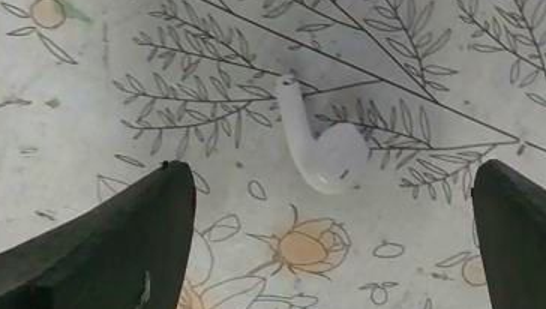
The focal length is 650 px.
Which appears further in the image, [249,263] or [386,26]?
[249,263]

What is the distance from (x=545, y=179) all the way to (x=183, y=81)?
0.324 ft

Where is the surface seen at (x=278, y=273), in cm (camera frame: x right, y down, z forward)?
(0.2, 3.3, 18.4)

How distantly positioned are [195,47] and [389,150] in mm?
57

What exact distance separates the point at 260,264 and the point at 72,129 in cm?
6.2

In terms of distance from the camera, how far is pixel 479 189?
14.2cm

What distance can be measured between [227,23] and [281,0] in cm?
1.5

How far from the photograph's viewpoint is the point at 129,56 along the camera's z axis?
167 millimetres

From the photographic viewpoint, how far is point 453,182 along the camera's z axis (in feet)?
0.562

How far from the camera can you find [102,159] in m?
0.177

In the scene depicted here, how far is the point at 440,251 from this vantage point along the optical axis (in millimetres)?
178

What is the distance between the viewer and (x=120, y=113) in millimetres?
172

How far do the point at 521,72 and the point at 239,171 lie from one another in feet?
0.255

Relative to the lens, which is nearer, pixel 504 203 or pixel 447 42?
pixel 504 203

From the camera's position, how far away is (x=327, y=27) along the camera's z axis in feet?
0.527

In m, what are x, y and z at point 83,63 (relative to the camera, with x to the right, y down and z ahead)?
(-0.048, -0.023, 0.169)

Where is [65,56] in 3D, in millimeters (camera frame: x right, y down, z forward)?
(-52, -25, 168)

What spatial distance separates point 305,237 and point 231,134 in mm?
35

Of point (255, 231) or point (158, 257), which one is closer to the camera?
point (158, 257)

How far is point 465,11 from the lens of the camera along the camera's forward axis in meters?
0.156

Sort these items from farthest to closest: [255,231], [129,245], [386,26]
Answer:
1. [255,231]
2. [386,26]
3. [129,245]

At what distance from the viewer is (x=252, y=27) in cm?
16.2

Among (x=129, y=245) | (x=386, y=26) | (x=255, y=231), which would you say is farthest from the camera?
(x=255, y=231)
